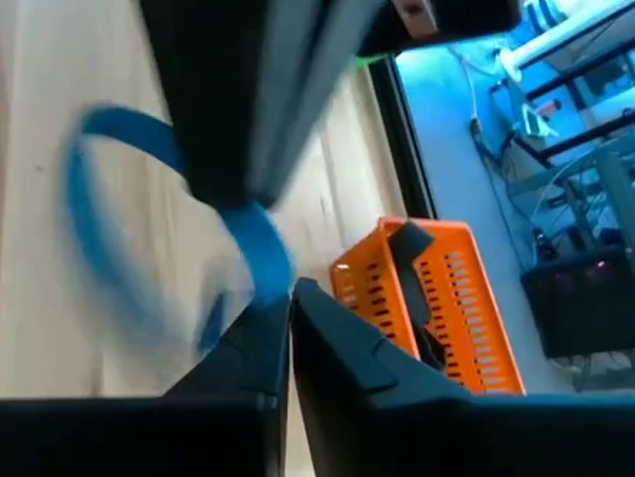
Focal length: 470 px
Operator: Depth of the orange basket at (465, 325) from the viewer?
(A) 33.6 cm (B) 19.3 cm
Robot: A
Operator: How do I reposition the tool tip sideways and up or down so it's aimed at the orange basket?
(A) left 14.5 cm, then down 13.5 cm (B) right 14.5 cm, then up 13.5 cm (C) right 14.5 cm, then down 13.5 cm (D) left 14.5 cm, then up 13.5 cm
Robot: C
